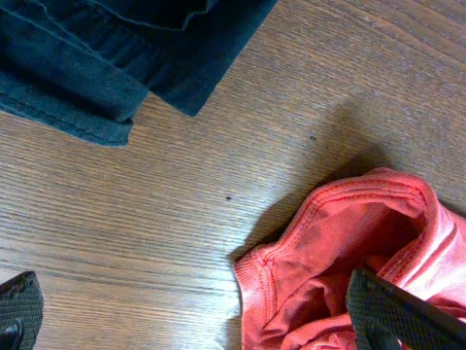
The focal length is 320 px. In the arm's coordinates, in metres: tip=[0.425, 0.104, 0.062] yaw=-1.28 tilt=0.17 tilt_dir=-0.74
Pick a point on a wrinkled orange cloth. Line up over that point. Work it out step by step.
Wrinkled orange cloth: pixel (374, 224)
Going straight down, the gripper lands at: (175, 191)
Error right in the image ≈ 0.108 m
Error up in the image ≈ -0.020 m
Image right, in the arm's axes = (cos(yaw), sin(yaw)) = (cos(-1.28), sin(-1.28)) = (0.287, -0.958)
Image up, in the arm's axes = (-sin(yaw), cos(yaw)) = (0.958, 0.287)
Move = error right * image right + error up * image up = 0.108 * (0.287, -0.958) + (-0.020) * (0.958, 0.287) = (0.012, -0.109) m
Target = tip + move = (0.425, 0.104) + (0.012, -0.109) = (0.437, -0.005) m
Distance to move = sqrt(0.012^2 + (-0.109)^2) = 0.110 m
Already lined up (within 0.02 m)? 0.110 >= 0.02, so no
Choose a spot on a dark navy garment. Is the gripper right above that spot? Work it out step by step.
Dark navy garment: pixel (63, 61)
Going straight down, the gripper lands at: (175, 191)
Error right in the image ≈ -0.037 m
Error up in the image ≈ 0.063 m
Image right, in the arm's axes = (cos(yaw), sin(yaw)) = (cos(-1.28), sin(-1.28)) = (0.287, -0.958)
Image up, in the arm's axes = (-sin(yaw), cos(yaw)) = (0.958, 0.287)
Move = error right * image right + error up * image up = -0.037 * (0.287, -0.958) + 0.063 * (0.958, 0.287) = (0.050, 0.054) m
Target = tip + move = (0.425, 0.104) + (0.050, 0.054) = (0.475, 0.158) m
Distance to move = sqrt(0.050^2 + 0.054^2) = 0.074 m
Lined up (within 0.02 m)? 0.074 >= 0.02, so no
